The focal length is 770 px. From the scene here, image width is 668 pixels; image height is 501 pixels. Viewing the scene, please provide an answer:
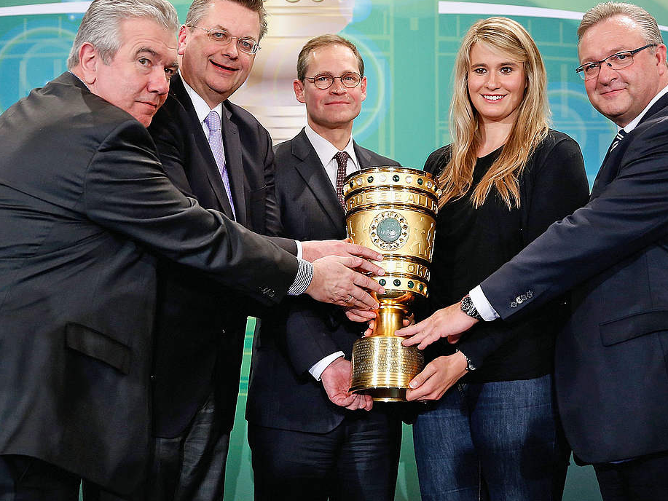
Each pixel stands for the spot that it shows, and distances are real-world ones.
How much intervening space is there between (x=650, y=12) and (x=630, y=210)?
230 cm

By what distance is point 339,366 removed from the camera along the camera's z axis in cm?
244

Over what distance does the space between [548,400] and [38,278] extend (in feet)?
4.90

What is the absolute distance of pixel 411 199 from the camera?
7.82ft

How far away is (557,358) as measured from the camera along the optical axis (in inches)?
87.2

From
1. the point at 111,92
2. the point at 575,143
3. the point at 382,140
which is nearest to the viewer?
the point at 111,92

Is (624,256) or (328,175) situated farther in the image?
(328,175)

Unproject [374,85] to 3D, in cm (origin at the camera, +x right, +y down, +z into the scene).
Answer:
(20, -82, 380)

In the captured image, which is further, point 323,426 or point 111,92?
point 323,426

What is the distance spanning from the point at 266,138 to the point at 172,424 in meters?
1.06

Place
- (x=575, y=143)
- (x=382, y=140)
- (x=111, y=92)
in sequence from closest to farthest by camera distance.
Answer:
(x=111, y=92), (x=575, y=143), (x=382, y=140)

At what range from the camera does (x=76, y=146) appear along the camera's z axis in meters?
1.81

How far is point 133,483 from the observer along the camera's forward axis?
191 cm

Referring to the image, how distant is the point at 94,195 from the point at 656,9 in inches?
127

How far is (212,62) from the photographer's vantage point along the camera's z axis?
2.55 meters

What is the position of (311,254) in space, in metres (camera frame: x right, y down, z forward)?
(-0.07, 0.01, 2.42)

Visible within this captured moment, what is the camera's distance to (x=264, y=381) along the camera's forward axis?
2543mm

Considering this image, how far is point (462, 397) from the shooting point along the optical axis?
7.90 ft

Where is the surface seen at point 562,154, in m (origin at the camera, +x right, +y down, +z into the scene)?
(0.71, -0.30, 2.38)

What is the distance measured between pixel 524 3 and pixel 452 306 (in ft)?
7.06

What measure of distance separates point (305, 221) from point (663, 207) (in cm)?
114

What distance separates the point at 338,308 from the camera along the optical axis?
2.57 m
